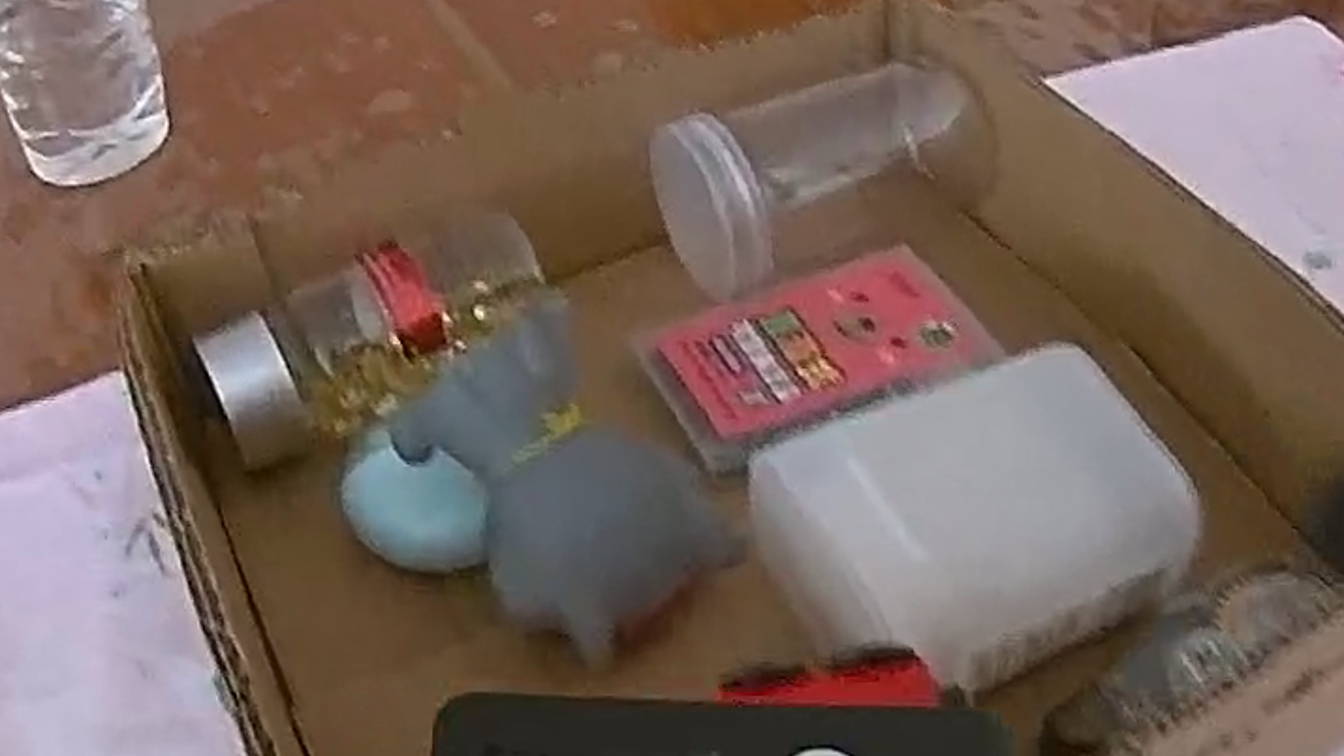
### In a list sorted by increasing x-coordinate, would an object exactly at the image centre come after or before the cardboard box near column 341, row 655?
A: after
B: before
A

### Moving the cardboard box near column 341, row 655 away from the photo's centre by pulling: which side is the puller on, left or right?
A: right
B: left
B

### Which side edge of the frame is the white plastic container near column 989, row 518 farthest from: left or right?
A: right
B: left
B

